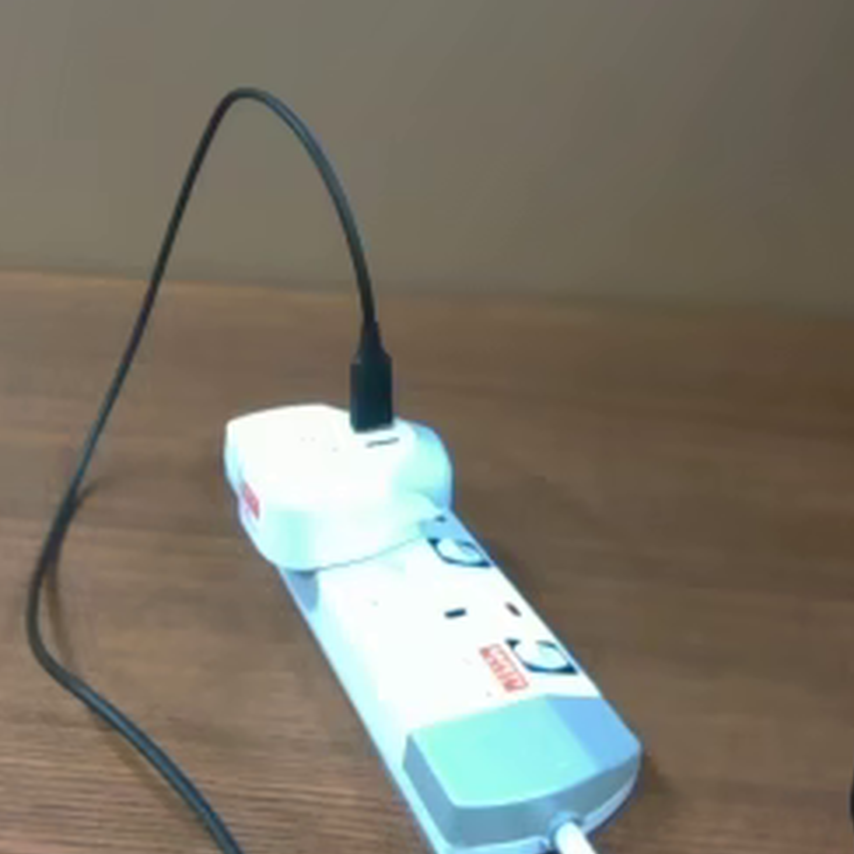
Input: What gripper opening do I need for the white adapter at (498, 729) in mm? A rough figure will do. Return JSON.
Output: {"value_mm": 63}
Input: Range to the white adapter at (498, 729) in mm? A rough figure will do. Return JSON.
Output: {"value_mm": 311}
